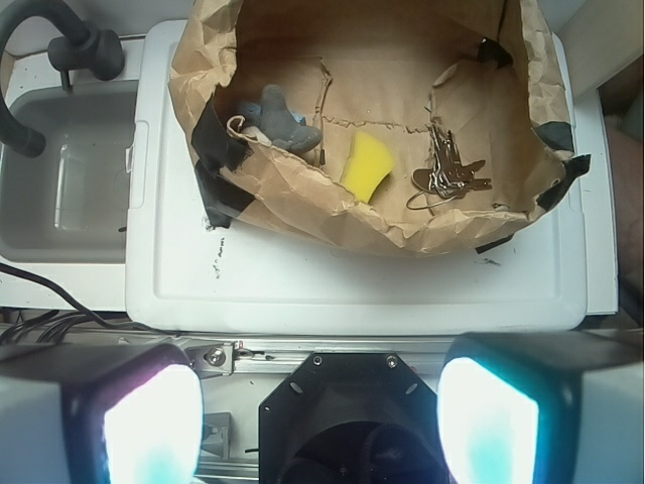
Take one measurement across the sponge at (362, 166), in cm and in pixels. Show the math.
Real span: about 3.5 cm
Opposite edges: (348, 157), (383, 180)
Span in the image = sqrt((383 - 348)^2 + (180 - 157)^2) = 42 px
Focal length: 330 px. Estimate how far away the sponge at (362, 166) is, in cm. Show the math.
Distance from the camera = focal length * real span / span in the image = 330 * 3.5 / 42 = 27.5 cm
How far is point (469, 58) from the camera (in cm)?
30.2
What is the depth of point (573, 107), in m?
0.30
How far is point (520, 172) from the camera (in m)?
0.27
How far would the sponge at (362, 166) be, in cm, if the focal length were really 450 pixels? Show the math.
Distance from the camera = focal length * real span / span in the image = 450 * 3.5 / 42 = 37.5 cm
